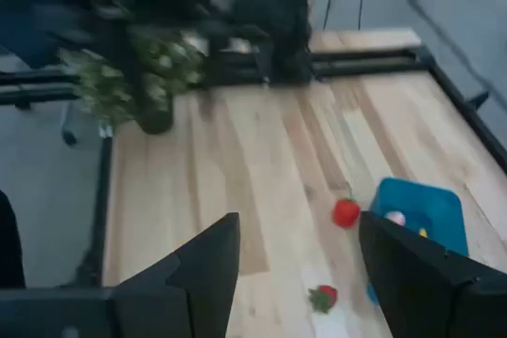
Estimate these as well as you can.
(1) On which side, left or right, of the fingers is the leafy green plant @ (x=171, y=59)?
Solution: left
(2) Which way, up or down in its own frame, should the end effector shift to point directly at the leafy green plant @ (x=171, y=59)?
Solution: up
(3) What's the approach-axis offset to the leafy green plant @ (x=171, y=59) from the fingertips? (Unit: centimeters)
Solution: 36.8
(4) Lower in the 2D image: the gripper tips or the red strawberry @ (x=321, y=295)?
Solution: the red strawberry @ (x=321, y=295)
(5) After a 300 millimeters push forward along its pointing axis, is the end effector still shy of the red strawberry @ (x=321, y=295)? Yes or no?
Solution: no
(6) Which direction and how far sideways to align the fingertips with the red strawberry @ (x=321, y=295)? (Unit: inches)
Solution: right by 2.2
